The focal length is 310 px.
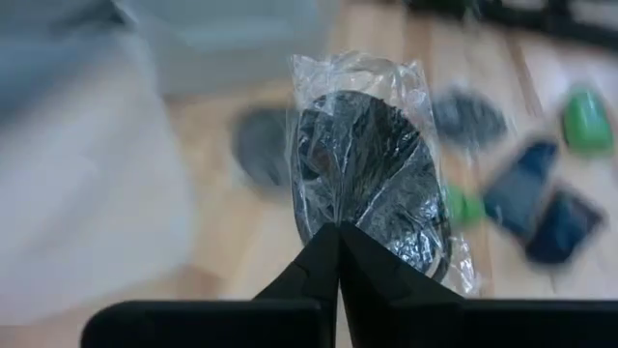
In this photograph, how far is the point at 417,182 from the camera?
0.131m

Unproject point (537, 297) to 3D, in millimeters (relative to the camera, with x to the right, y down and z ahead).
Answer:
(162, 86, 221)

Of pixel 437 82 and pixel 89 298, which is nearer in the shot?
pixel 89 298

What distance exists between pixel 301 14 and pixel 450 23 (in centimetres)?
25.8

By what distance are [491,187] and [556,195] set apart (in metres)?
0.060

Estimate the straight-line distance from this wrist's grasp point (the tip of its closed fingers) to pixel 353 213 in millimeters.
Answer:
15

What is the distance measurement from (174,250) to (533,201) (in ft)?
0.934

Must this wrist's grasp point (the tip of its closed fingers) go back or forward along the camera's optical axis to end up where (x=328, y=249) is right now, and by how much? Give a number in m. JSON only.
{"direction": "back", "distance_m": 0.028}

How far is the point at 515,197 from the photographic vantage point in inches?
10.30

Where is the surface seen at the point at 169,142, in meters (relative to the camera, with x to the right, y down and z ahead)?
(-0.124, -0.030, 0.273)

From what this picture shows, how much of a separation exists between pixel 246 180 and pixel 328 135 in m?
0.142

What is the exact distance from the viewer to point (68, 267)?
0.197 m

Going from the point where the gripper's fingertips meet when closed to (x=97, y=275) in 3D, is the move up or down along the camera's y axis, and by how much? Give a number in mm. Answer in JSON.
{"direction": "down", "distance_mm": 43}

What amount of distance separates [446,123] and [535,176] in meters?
0.099

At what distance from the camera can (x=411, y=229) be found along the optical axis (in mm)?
126

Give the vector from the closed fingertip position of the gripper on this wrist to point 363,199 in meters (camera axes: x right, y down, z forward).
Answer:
(0.011, -0.010, 0.015)

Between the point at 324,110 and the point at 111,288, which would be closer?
the point at 324,110

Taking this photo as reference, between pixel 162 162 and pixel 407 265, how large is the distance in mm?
238

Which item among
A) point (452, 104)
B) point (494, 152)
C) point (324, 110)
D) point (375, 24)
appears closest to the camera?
point (324, 110)

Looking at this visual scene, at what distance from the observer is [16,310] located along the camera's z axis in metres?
0.179

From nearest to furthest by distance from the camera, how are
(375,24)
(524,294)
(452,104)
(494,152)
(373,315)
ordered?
(373,315)
(524,294)
(494,152)
(452,104)
(375,24)

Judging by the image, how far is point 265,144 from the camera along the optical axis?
27.6 cm

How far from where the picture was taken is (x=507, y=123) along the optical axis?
0.346 metres

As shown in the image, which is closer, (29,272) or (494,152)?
(29,272)

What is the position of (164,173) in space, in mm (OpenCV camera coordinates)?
(-118, -3, 251)

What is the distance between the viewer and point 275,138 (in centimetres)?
27.9

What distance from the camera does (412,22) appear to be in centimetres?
47.6
